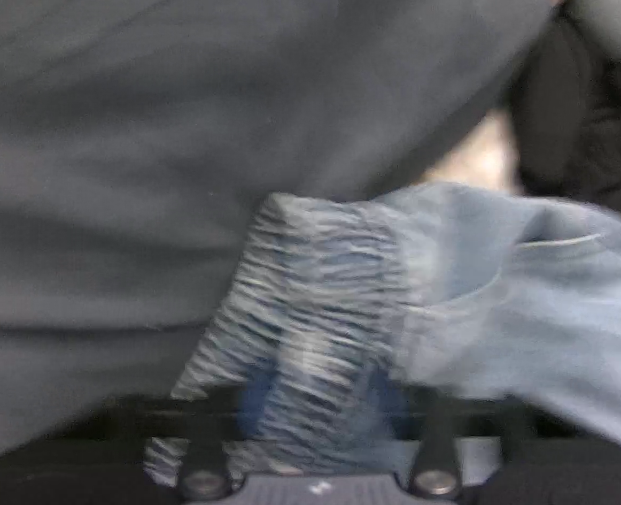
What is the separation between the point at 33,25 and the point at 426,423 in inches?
6.66

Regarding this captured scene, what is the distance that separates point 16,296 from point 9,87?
0.079 meters

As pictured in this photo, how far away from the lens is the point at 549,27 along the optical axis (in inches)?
9.30

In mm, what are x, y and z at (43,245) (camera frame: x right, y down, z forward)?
(-106, -4, 130)

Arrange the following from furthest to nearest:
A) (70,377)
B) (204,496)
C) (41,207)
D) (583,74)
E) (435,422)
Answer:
(583,74) → (70,377) → (41,207) → (435,422) → (204,496)

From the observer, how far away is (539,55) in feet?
0.771

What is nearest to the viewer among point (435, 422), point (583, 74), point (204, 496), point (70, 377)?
point (204, 496)

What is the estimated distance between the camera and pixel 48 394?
0.482 feet

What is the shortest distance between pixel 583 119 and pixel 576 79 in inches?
1.37

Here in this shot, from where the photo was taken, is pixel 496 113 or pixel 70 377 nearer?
pixel 70 377

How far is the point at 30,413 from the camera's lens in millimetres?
138

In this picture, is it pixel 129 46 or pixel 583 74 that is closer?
pixel 129 46

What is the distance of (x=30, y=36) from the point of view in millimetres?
95

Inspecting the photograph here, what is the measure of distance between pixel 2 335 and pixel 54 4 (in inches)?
5.00

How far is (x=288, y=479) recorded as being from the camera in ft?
0.195

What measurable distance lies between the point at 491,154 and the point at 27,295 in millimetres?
267

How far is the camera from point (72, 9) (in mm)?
103

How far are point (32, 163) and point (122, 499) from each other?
124 millimetres

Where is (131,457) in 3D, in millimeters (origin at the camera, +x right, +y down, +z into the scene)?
(-35, 39, 62)

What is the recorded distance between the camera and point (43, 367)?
141 mm

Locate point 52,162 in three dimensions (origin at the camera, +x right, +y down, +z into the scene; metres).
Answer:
(-0.099, -0.035, 0.124)

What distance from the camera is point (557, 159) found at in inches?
8.95

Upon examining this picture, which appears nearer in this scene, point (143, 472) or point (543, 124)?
point (143, 472)
